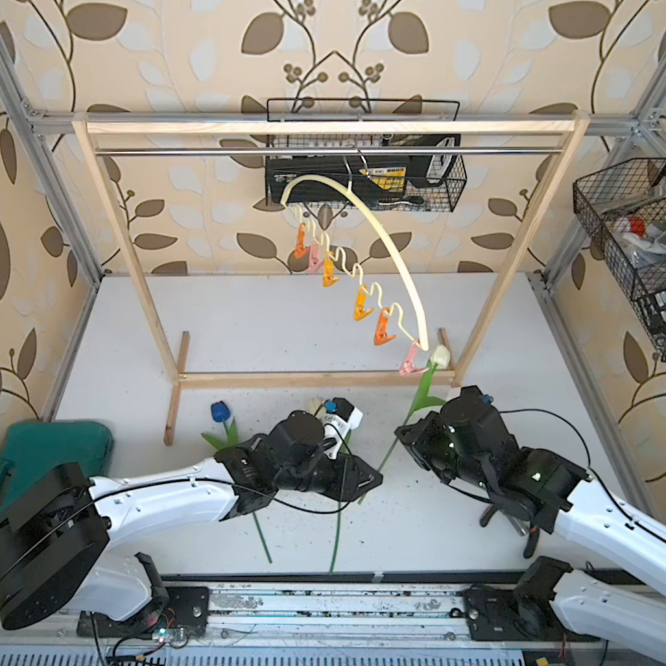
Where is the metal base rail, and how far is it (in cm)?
(273, 612), 76.7 cm
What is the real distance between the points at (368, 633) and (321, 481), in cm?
27.7
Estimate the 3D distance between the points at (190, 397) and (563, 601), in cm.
71.8
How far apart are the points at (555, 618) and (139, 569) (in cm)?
56.4
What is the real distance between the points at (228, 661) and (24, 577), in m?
0.428
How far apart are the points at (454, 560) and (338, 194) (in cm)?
63.7
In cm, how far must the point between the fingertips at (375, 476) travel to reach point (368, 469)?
4.6
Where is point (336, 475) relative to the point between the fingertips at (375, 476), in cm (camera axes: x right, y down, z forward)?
-6.8, -2.7, -7.4
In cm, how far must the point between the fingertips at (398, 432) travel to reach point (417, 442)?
11.1
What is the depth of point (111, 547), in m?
0.459
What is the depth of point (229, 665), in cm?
71.5
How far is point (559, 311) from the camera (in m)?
1.214
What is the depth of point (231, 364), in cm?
106.4
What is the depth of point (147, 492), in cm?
50.2
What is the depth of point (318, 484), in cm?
68.5
